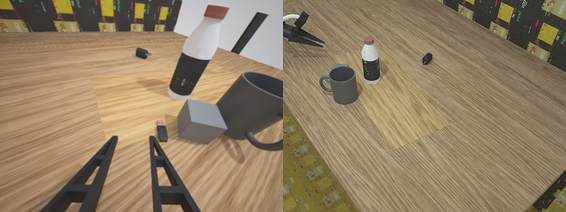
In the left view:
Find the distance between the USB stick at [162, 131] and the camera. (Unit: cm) 17.4 centimeters
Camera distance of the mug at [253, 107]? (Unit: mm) 147 millimeters
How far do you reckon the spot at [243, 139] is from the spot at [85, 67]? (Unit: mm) 403 millimeters
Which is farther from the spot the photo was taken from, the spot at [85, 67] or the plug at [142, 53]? the plug at [142, 53]
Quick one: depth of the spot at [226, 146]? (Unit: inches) 7.0 inches
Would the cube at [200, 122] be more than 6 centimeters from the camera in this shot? yes
